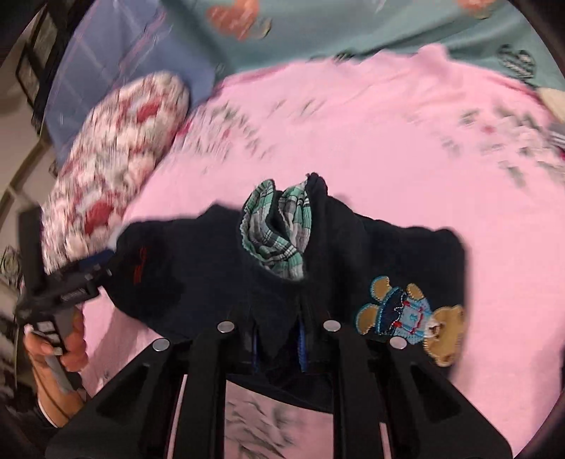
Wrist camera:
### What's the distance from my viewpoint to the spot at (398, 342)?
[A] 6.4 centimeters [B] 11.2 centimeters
A

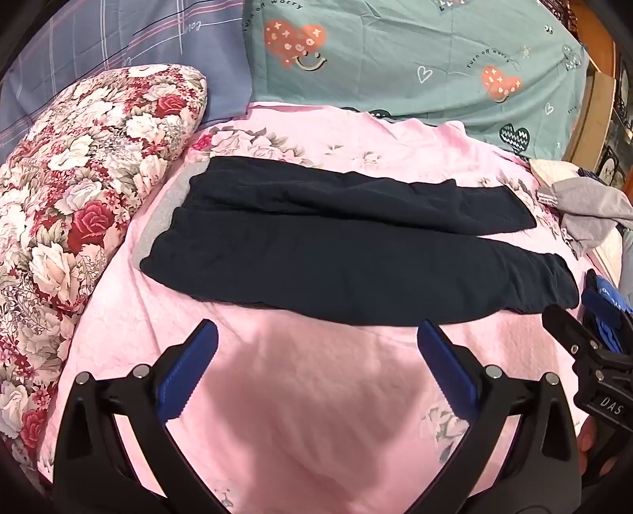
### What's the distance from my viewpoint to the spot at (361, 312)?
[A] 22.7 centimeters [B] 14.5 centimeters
A

